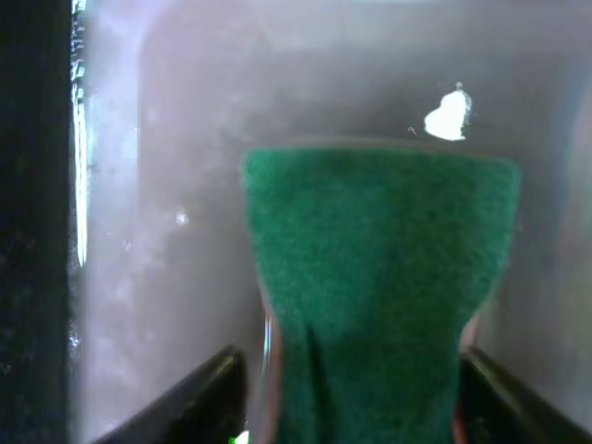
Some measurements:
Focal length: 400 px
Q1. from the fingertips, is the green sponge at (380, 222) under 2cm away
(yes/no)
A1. no

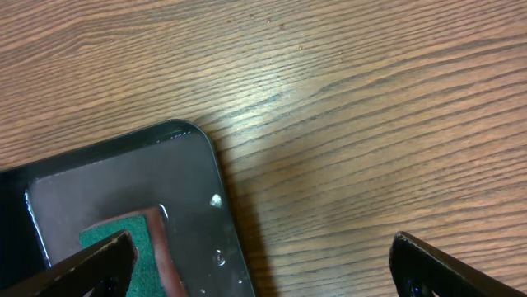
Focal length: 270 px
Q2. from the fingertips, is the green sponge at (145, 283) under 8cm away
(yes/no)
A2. no

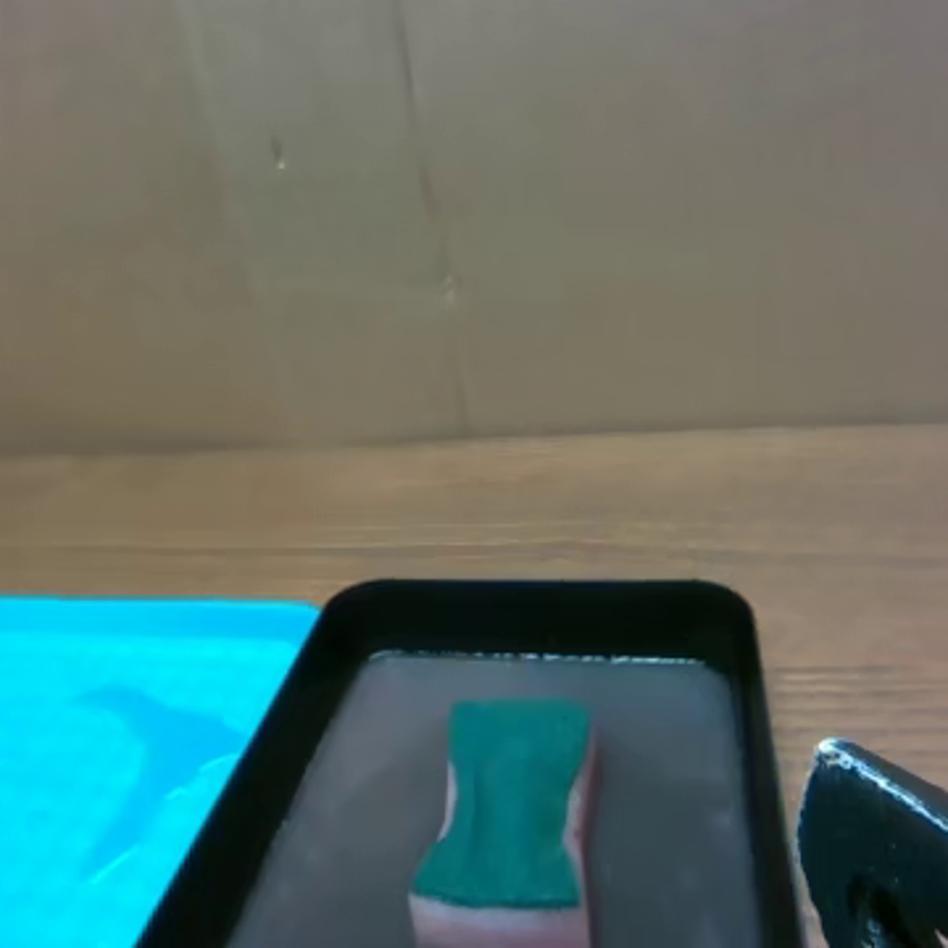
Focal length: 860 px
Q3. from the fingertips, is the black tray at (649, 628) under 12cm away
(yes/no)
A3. no

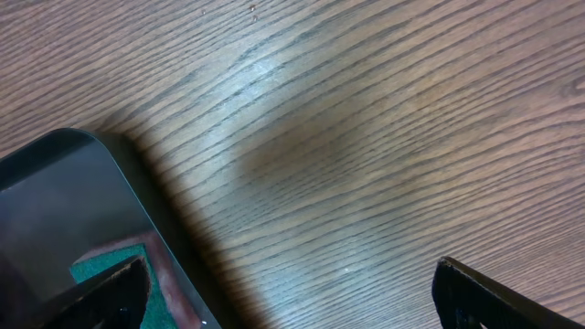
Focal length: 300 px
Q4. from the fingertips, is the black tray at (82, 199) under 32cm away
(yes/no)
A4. yes

